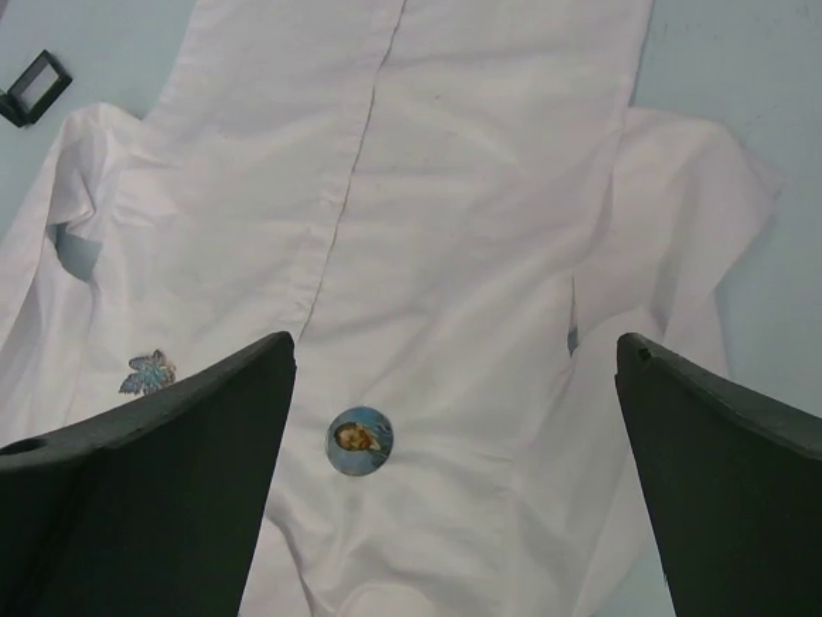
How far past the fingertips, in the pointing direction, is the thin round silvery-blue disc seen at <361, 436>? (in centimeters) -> 6.4 centimeters.
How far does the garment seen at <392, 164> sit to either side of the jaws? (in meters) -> Left: 0.048 meters.
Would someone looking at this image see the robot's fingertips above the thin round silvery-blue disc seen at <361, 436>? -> Yes.
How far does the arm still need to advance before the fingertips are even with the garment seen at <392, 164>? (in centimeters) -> 25.2 centimeters.
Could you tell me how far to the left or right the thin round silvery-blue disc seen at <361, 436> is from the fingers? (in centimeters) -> Left: 6.0 centimeters.
